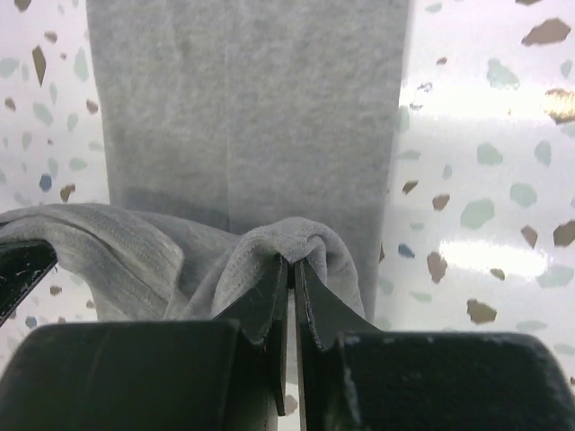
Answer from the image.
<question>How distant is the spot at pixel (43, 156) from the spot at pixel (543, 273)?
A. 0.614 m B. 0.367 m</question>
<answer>B</answer>
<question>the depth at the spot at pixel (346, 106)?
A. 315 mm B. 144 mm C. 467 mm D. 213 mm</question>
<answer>D</answer>
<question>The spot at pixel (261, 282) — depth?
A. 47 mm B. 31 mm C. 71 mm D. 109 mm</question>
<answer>D</answer>
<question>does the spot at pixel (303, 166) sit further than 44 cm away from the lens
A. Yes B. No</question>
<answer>B</answer>
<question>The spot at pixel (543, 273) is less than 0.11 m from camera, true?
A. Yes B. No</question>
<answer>B</answer>
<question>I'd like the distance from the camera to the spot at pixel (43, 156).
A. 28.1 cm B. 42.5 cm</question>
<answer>A</answer>
